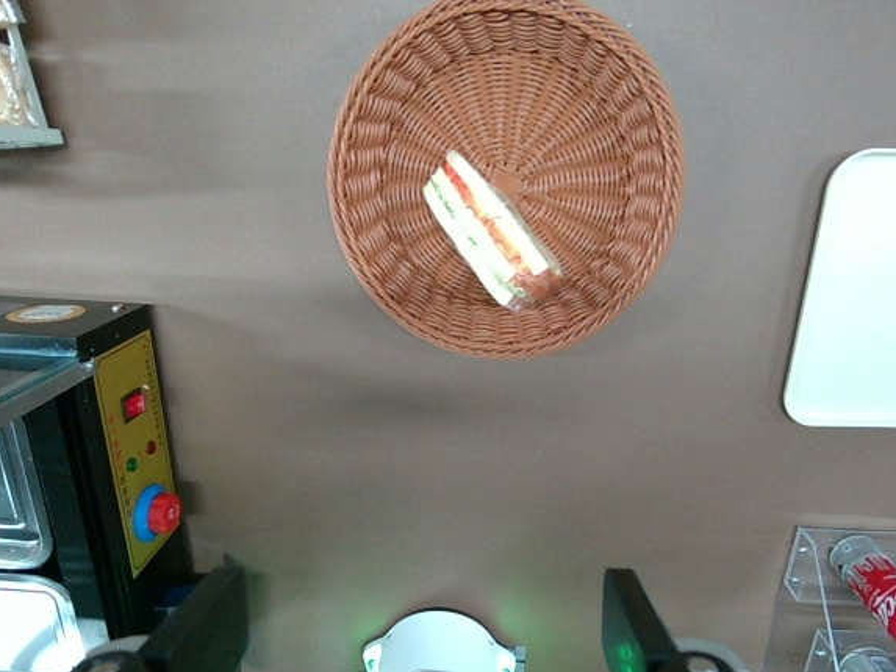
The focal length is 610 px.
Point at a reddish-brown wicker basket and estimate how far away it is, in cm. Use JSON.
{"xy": [377, 235], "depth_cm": 54.9}
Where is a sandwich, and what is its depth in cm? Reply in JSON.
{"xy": [487, 235], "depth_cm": 47.8}
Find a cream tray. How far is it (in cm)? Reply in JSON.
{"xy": [892, 299], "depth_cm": 57.5}
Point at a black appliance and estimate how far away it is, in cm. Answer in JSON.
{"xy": [111, 453], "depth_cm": 54.9}
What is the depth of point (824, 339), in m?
0.59
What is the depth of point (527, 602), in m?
0.73
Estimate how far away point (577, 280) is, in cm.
56.7
